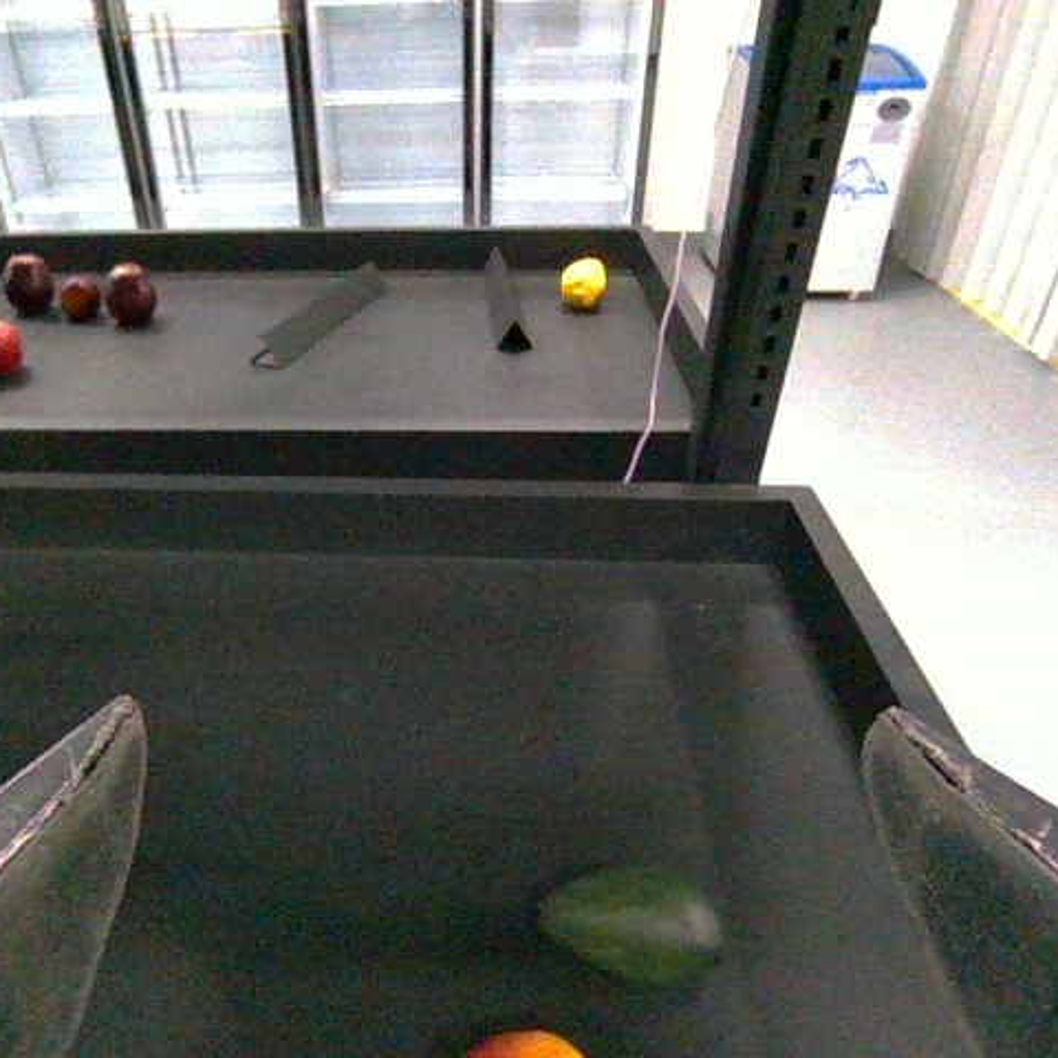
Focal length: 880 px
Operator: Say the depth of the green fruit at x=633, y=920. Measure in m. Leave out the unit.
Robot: 0.458
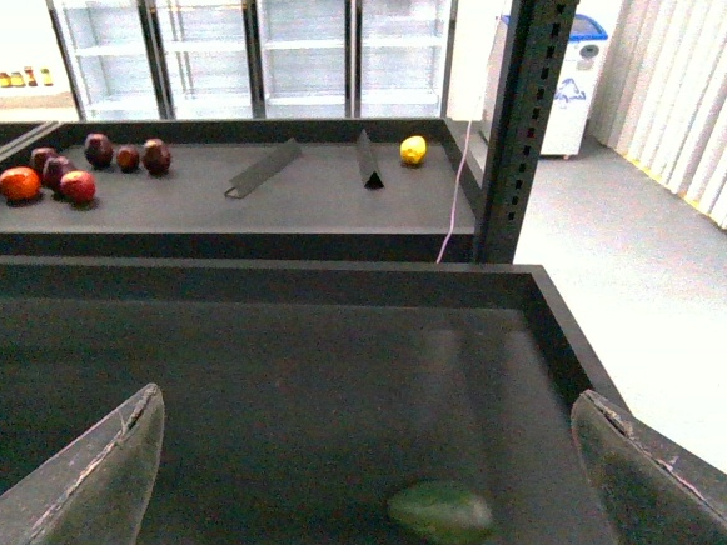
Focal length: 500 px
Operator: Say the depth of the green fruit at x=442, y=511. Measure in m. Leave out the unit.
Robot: 0.458
